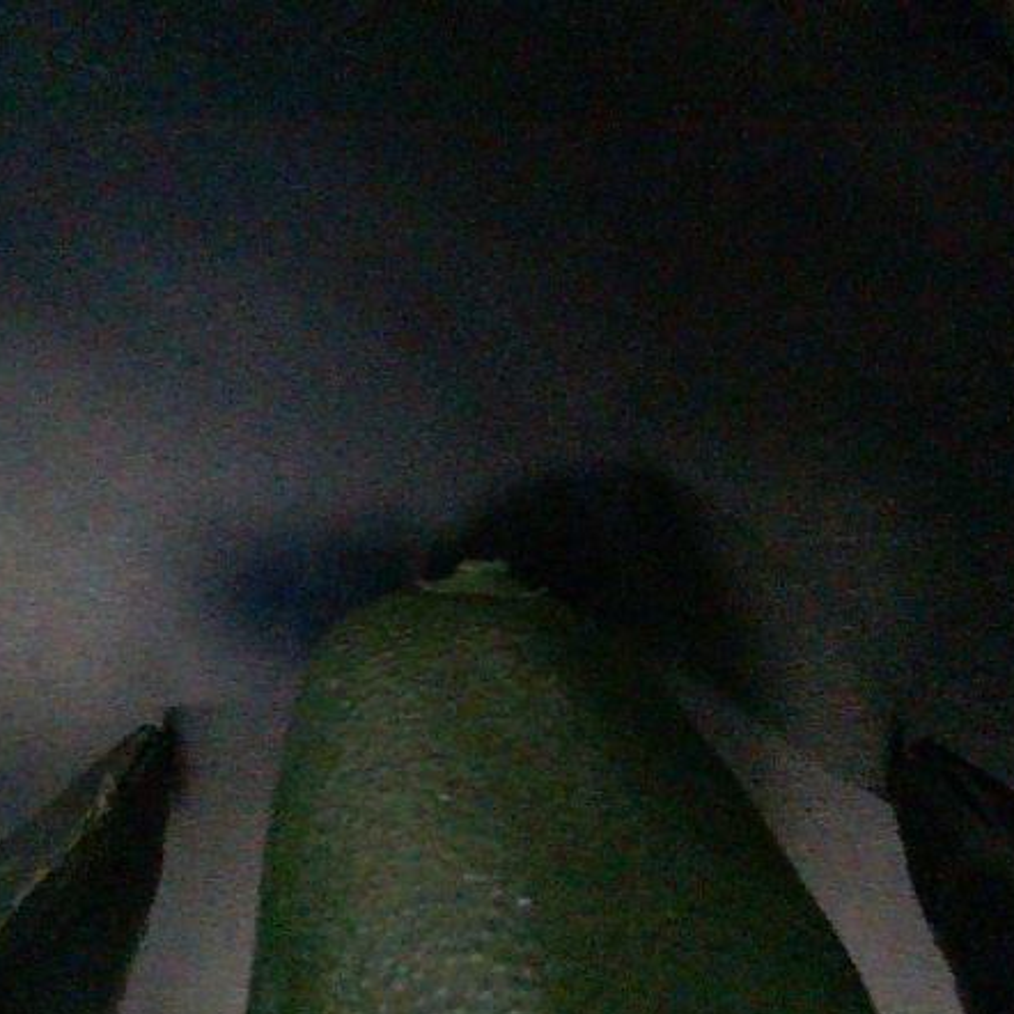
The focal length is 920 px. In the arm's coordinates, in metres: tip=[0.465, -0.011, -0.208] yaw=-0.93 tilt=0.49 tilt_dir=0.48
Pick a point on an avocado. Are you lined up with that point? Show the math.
Avocado: at (526, 921)
Spot straight below the gripper: (528, 765)
Error right in the picture: about -0.007 m
Error up in the picture: about 0.002 m
Picture right, in the arm's axes = (cos(yaw), sin(yaw)) = (cos(-0.93), sin(-0.93)) = (0.598, -0.802)
Picture up, in the arm's axes = (-sin(yaw), cos(yaw)) = (0.802, 0.598)
Move = error right * picture right + error up * picture up = -0.007 * (0.598, -0.802) + 0.002 * (0.802, 0.598) = (-0.003, 0.007) m
New position = tip + move = (0.465, -0.011) + (-0.003, 0.007) = (0.462, -0.004) m
Distance to move = sqrt((-0.003)^2 + 0.007^2) = 0.008 m
Lined up (within 0.02 m)? 0.008 < 0.02, so yes
